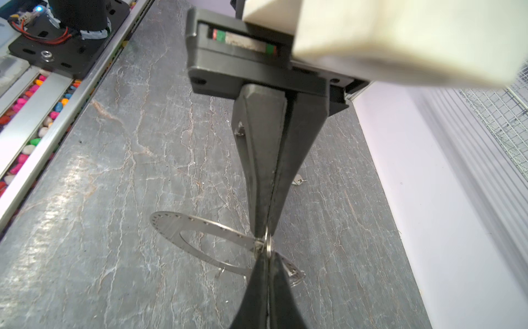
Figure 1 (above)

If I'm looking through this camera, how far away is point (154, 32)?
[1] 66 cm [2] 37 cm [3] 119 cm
2
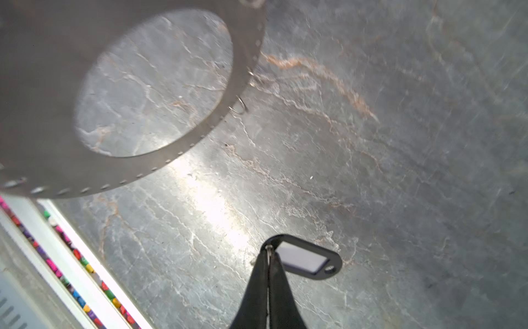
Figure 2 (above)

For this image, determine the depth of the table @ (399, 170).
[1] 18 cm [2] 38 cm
1
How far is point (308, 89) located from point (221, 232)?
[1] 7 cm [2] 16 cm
2
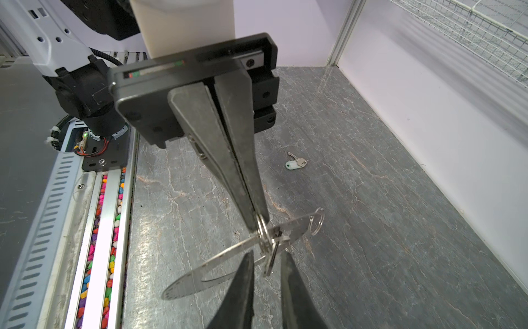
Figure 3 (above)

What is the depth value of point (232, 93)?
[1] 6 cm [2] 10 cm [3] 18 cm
2
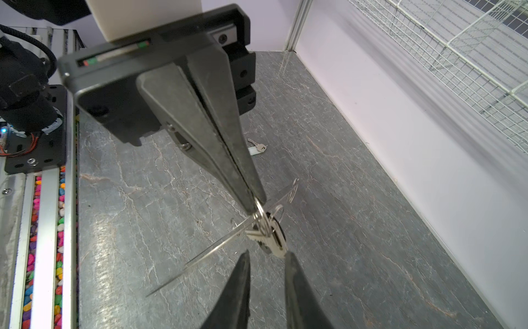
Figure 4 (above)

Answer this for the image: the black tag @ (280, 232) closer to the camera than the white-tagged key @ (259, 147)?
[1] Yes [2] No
1
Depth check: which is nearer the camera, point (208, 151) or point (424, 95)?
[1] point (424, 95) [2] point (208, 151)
2
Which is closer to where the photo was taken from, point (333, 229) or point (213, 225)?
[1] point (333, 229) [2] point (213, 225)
2
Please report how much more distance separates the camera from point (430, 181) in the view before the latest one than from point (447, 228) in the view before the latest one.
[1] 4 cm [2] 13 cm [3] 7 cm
3
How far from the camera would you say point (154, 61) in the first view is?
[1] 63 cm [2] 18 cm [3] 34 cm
3
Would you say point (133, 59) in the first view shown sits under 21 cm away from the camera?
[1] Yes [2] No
2
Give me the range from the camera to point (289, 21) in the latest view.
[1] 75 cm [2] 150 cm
1
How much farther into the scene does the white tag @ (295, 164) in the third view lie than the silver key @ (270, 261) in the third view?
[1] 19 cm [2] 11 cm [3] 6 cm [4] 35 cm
4
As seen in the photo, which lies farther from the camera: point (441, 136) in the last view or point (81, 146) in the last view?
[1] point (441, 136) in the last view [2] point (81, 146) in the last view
1
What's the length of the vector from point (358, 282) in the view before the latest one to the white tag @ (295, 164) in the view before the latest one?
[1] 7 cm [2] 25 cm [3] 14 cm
2
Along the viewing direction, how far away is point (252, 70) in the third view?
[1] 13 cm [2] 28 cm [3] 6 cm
1
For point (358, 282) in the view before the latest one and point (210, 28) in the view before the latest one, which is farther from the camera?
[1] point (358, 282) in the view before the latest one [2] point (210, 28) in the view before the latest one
1
